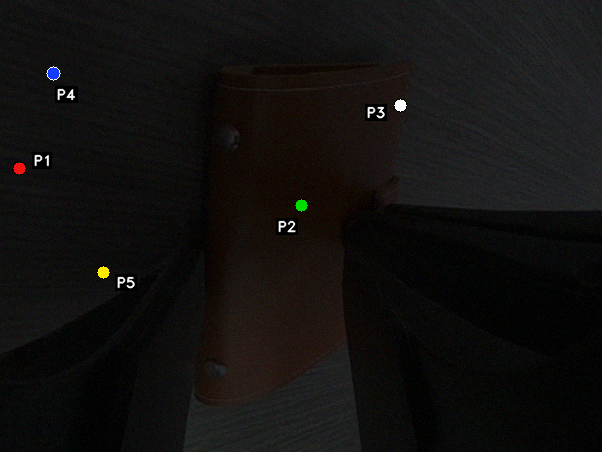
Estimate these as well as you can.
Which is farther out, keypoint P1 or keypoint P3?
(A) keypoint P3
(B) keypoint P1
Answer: A
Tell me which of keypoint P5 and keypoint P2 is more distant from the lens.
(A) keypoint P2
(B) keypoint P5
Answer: A
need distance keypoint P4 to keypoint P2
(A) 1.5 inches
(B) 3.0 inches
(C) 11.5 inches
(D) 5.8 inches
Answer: B
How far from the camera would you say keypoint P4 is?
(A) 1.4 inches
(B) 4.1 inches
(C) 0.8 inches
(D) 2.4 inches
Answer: B
